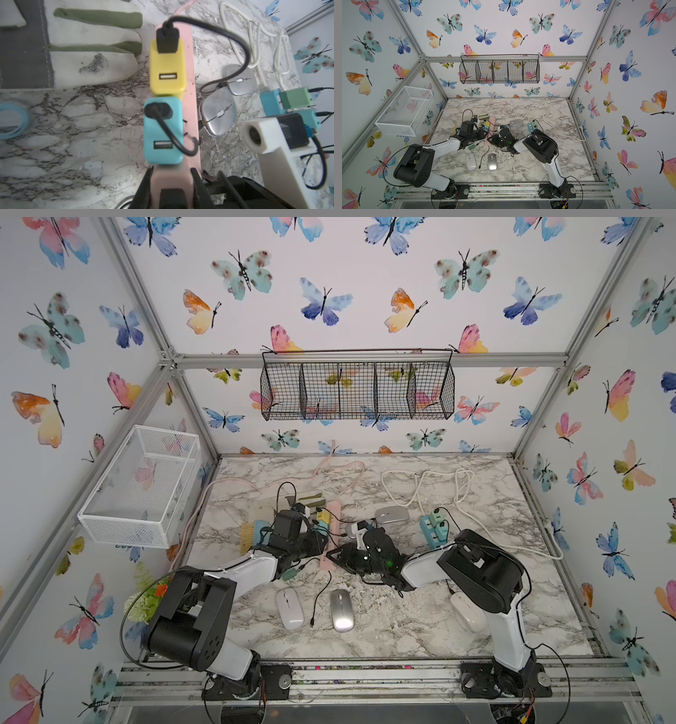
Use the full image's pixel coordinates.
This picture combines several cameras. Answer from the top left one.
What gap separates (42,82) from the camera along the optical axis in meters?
0.105

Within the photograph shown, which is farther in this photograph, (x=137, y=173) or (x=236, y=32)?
(x=236, y=32)

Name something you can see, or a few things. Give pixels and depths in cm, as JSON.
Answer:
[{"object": "teal adapter", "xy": [153, 132], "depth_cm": 7.2}, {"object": "yellow adapter", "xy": [168, 64], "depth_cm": 7.9}, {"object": "silver mouse", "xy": [220, 104], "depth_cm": 18.1}]

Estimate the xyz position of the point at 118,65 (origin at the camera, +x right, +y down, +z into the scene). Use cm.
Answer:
(-5.6, -4.3, 13.1)

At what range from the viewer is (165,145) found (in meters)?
0.072

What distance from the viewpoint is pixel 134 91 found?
15.1 centimetres

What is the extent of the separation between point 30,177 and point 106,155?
0.055 meters

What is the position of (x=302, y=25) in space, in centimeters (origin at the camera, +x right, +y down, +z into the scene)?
(61.1, -34.7, 53.3)

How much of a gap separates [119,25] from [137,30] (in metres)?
0.025

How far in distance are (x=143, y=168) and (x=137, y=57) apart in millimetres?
135

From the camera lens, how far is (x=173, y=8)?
21.2cm

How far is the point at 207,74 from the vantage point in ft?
0.736

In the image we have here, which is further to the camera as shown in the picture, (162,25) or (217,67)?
(217,67)

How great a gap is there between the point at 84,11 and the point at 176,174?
0.179 m

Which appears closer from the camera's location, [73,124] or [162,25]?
[162,25]

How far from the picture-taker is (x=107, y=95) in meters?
0.134

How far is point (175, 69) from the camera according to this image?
0.079 m

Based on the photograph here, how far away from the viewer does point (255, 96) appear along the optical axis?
299 mm
